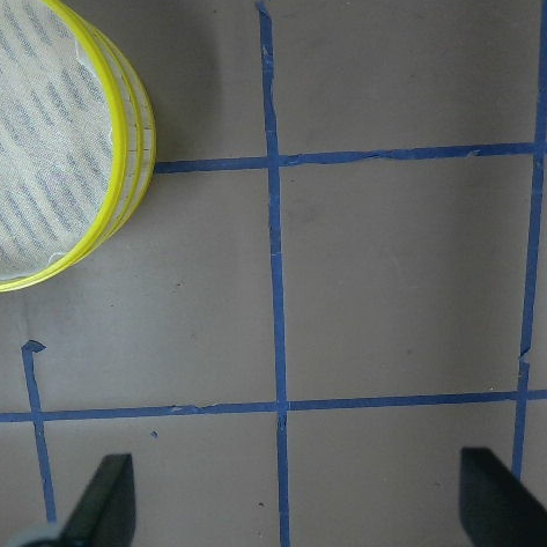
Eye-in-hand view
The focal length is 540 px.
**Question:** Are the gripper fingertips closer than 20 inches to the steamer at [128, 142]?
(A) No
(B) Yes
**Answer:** B

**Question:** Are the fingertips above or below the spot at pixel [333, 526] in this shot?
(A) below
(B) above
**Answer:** B

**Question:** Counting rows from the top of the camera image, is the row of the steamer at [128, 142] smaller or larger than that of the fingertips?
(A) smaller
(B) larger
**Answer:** A

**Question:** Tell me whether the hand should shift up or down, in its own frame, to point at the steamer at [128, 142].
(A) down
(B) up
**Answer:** B

